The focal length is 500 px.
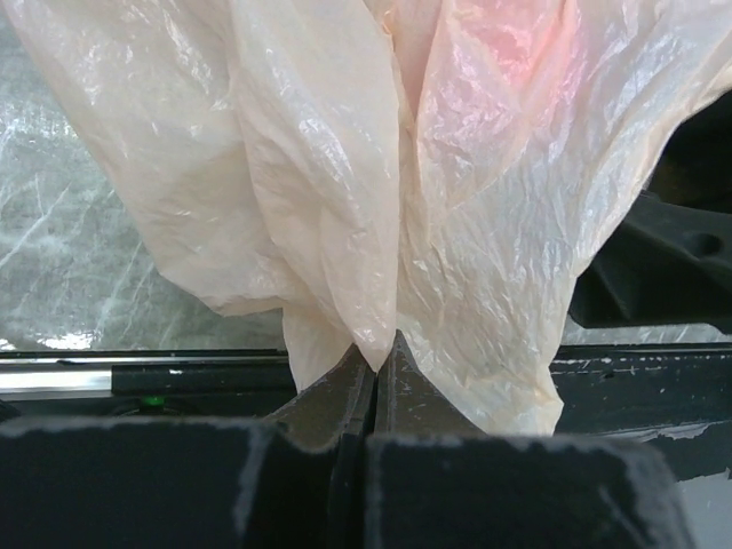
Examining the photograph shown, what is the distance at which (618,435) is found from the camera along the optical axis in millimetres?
371

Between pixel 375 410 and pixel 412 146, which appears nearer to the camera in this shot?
pixel 375 410

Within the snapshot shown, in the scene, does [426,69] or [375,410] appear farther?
[426,69]

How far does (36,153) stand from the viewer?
227 millimetres

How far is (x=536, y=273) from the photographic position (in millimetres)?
141

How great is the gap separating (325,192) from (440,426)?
0.069 m

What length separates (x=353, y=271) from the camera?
0.406 feet

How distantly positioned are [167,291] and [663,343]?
373 mm

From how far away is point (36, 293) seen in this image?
235mm

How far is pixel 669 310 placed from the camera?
152 mm

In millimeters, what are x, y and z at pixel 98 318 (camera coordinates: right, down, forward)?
(-127, 21, 246)

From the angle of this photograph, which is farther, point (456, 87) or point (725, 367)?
point (725, 367)

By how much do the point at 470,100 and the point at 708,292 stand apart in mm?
93

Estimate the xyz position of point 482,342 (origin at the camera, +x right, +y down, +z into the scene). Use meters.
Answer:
(0.035, 0.020, 0.145)

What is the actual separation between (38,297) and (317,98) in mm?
186

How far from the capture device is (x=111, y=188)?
23.9 centimetres

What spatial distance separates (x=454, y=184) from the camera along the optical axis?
0.459 feet
